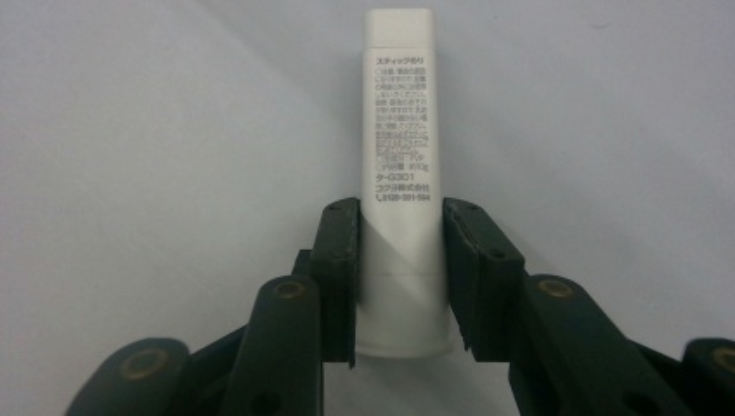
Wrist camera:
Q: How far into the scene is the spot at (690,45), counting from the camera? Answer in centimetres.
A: The camera is separated from the spot at (690,45) by 12.2 centimetres.
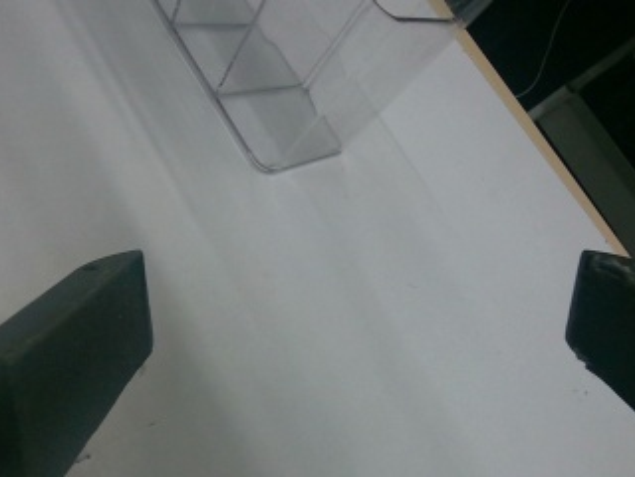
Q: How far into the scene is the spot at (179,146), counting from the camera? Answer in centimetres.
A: The camera is separated from the spot at (179,146) by 17.7 centimetres.
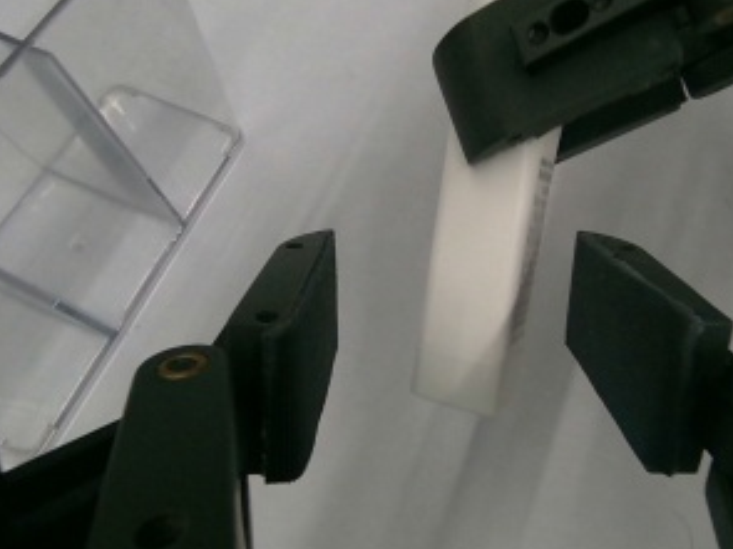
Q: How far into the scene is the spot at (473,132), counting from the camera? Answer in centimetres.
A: The camera is separated from the spot at (473,132) by 9.9 centimetres.
